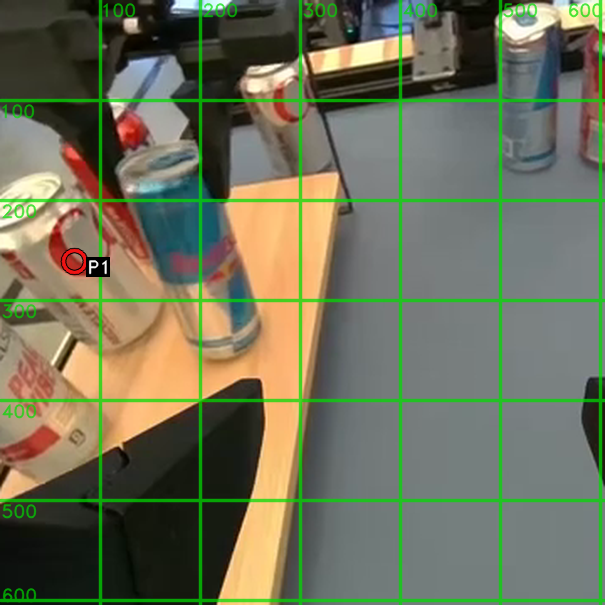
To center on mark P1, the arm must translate left.
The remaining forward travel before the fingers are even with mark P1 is 23.6 cm.
